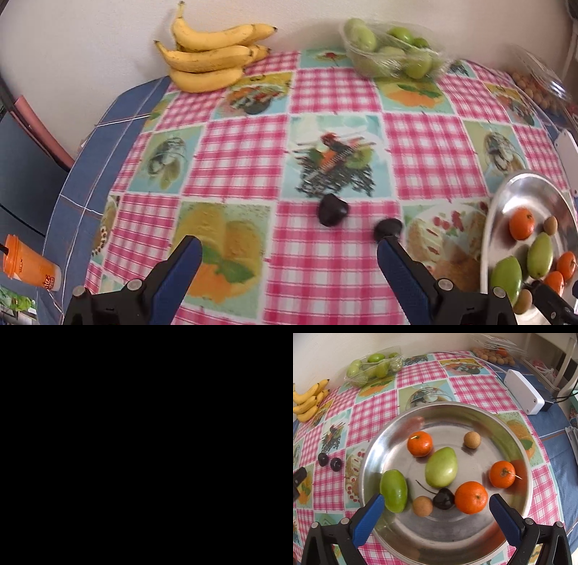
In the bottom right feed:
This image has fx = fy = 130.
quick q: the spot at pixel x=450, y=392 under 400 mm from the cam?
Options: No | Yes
Yes
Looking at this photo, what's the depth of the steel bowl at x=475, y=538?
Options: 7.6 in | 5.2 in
5.2 in
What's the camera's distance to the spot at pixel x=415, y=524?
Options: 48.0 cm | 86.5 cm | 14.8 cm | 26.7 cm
14.8 cm
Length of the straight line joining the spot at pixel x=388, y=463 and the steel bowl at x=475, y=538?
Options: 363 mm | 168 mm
168 mm
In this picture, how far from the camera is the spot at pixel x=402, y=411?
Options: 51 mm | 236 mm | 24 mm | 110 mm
236 mm
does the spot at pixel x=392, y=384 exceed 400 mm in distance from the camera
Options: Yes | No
No
